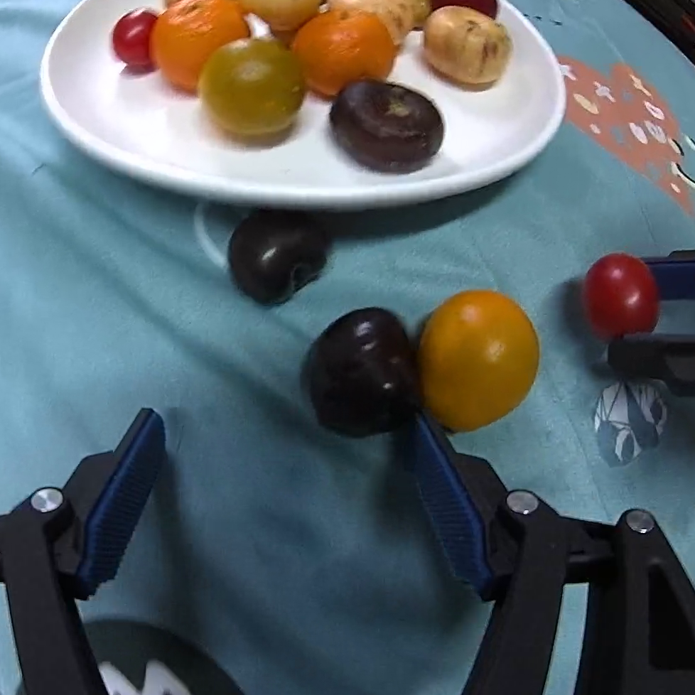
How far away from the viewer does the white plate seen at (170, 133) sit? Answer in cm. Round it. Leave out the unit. 17
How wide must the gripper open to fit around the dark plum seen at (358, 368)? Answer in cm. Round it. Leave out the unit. 3
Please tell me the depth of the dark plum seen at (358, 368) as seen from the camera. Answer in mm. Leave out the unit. 112
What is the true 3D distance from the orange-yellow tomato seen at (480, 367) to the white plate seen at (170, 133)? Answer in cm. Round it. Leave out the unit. 14
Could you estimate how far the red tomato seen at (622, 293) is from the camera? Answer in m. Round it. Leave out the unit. 0.11
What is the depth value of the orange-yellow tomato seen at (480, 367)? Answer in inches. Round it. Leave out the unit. 4
